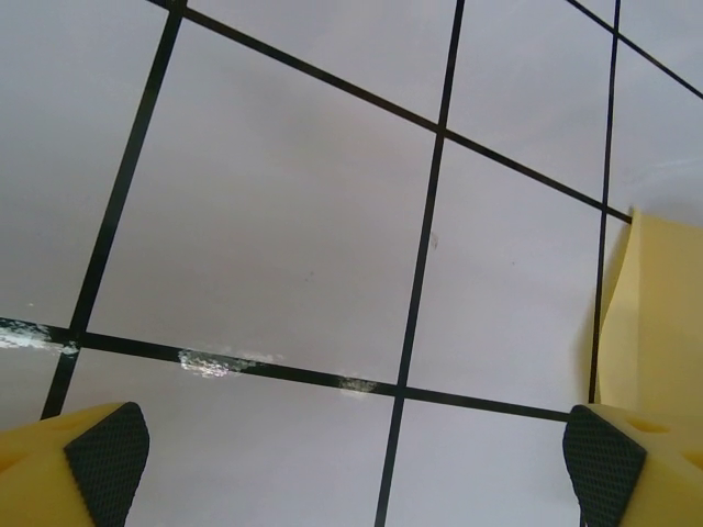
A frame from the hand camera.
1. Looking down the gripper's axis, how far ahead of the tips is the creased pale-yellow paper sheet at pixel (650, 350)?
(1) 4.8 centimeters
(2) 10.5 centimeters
(2)
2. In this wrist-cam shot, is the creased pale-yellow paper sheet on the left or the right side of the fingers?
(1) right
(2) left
(1)
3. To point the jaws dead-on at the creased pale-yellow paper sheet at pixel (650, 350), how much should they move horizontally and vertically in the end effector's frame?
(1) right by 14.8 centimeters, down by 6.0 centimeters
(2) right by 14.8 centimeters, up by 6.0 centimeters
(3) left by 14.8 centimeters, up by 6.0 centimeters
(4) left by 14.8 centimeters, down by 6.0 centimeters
(1)
